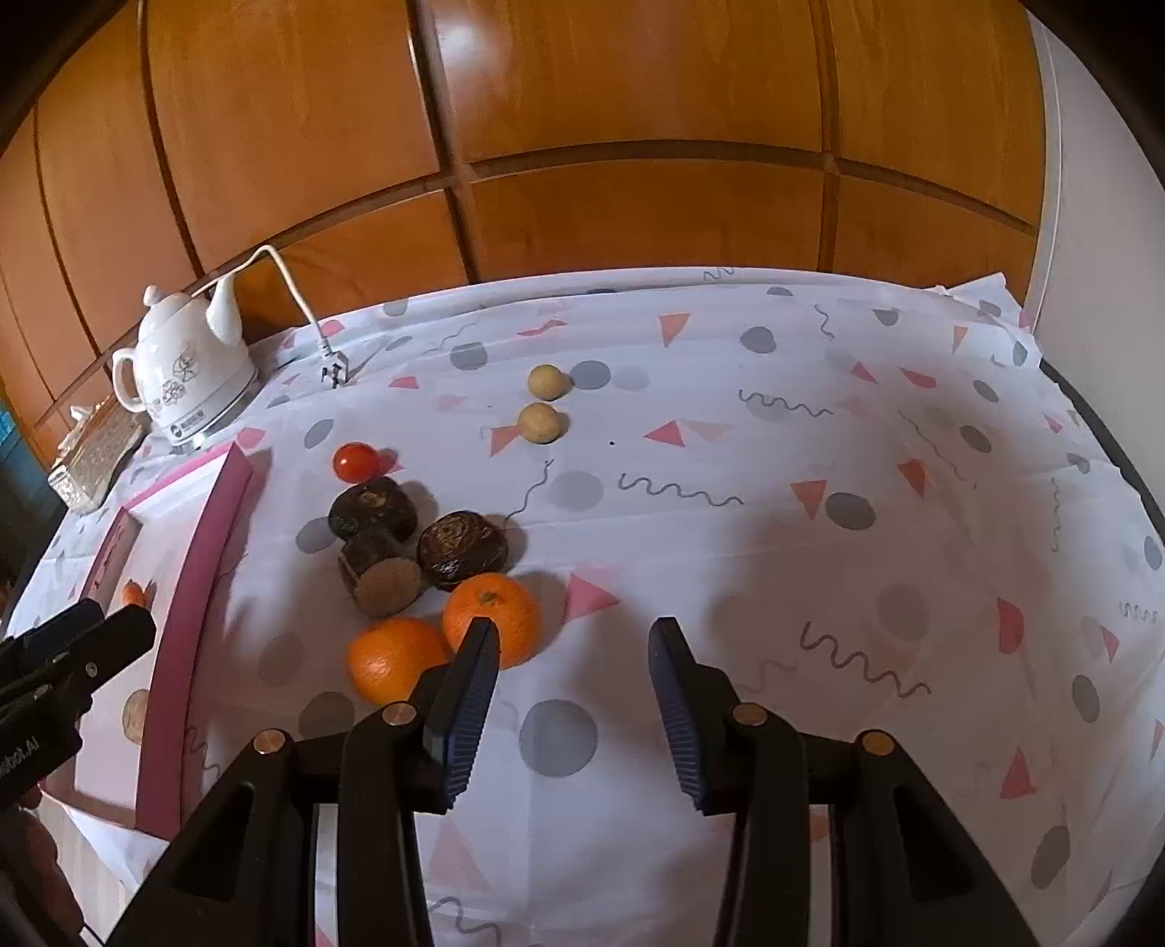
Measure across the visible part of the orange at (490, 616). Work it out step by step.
True span ≈ 3.8 cm
Opposite edges: (448, 600), (539, 636)
Apparent span = √((539 − 448)² + (636 − 600)²) = 98 px
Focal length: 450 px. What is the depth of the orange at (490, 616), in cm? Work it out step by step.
Distance from the camera = focal length × true span / apparent span = 450 × 3.8 / 98 = 17.4 cm
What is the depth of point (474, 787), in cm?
14.1
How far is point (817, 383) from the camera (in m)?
0.29
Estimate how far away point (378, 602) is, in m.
0.19
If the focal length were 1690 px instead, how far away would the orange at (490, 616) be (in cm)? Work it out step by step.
Distance from the camera = focal length × true span / apparent span = 1690 × 3.8 / 98 = 65.5 cm
